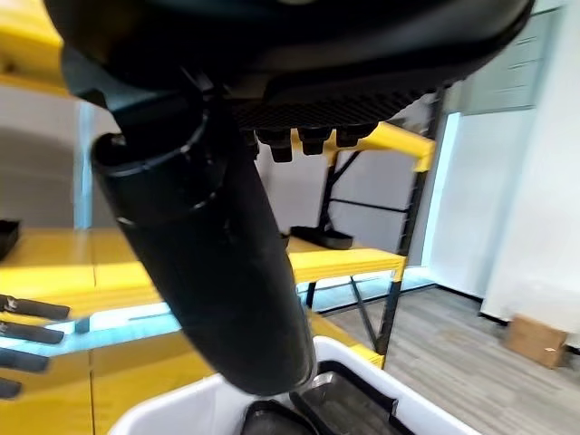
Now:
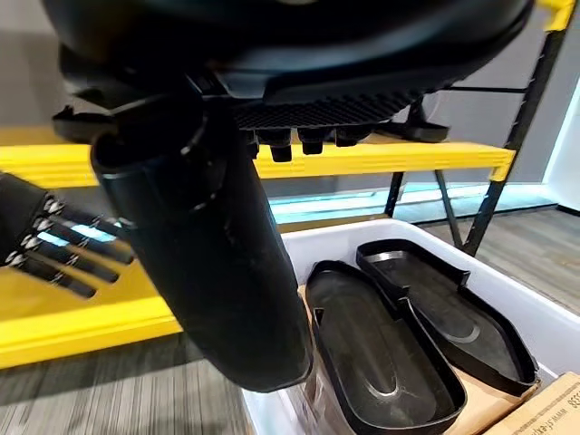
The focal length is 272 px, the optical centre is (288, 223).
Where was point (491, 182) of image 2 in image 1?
[392, 282]
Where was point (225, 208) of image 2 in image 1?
on the gripper
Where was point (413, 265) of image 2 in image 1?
[344, 390]
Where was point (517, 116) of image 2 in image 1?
[404, 230]
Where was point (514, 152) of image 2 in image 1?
[405, 257]
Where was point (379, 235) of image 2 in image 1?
hidden
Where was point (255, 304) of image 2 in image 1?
on the gripper
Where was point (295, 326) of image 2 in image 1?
on the gripper
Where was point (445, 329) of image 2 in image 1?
out of view
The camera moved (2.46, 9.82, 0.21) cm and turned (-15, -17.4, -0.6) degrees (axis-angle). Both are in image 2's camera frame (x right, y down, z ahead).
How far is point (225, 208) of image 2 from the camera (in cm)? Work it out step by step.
In image 1: it moves with the camera, so can't triangulate
Depth by eye ≈ 5.5 cm
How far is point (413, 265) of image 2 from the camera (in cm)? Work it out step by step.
In image 1: (344, 390)
Lens distortion: small
Corrected for the turn = (344, 390) rotated by (15, 17.4, 0.6) degrees = (425, 317)
Parallax in y = 317 - 265 = 52 px
Pixels from centre = 317 - 223 = 94 px
Depth = (focal length · move down - pixels from centre · move ahead) / parallax = (272 · 9.82 - 94 · 0.21) / 52 = (2671.04 - 19.74) / 52 = 2651.3 / 52 = 51.0 cm
